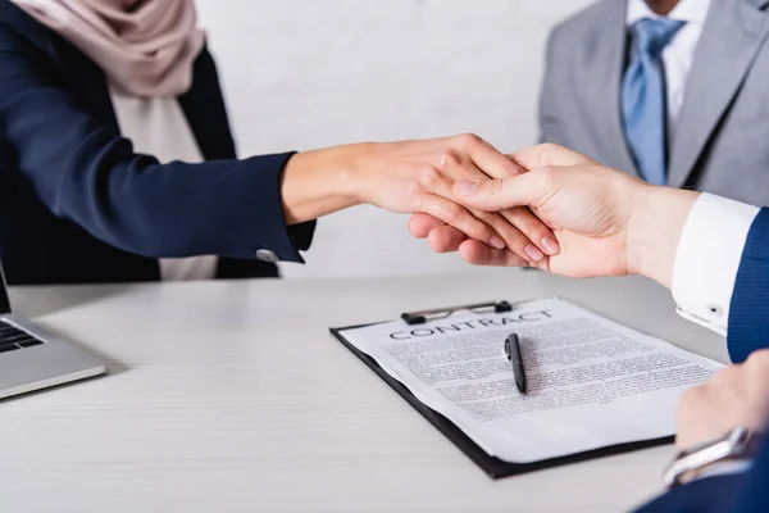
Q: I'm curious how long the clipboard at column 453, row 430 is.
A: Approx. 270 millimetres
Q: How wide is the black pen at column 515, row 362 from the gripper's point of view?
A: Approx. 10 millimetres
Q: Estimate how far the white shirt cuff at column 710, row 259 lies from the clipboard at column 453, row 430 in the physical scene.
A: Approx. 304 millimetres
Q: What depth would a depth sensor at the camera report for the white shirt cuff at column 710, row 259?
A: Approx. 1090 millimetres
